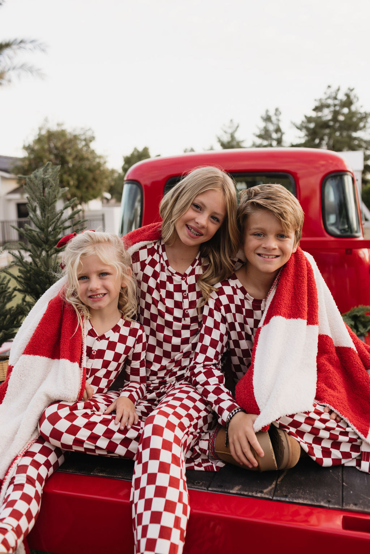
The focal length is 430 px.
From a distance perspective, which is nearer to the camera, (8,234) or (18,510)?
(18,510)

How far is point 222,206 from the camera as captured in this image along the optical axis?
2.18 m

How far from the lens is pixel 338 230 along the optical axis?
11.5ft

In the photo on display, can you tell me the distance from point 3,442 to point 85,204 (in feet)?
79.2

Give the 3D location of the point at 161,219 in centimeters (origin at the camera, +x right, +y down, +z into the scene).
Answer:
(-20, -49, 368)

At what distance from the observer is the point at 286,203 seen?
2.02 metres

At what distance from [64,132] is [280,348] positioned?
74.1 ft

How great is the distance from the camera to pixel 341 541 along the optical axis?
4.58 ft

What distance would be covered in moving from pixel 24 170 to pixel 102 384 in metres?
22.3

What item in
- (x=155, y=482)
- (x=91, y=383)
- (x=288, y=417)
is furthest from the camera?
(x=91, y=383)

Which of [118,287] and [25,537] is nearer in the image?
[25,537]

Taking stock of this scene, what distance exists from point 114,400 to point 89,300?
50 centimetres

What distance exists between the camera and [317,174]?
3520 mm

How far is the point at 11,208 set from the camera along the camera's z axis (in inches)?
934

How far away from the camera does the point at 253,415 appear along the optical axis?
69.1 inches

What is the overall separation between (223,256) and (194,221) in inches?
9.8

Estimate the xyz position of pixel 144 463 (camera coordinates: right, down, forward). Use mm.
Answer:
(-146, 676, 1545)

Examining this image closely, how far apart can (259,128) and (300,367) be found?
53314 mm

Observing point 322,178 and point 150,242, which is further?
point 322,178

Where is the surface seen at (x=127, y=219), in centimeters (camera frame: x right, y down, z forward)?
(-53, -54, 396)

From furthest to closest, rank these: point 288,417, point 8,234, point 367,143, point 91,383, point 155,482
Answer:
point 367,143 → point 8,234 → point 91,383 → point 288,417 → point 155,482

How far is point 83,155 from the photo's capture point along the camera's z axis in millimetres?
22438

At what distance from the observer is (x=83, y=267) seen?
2.09 metres
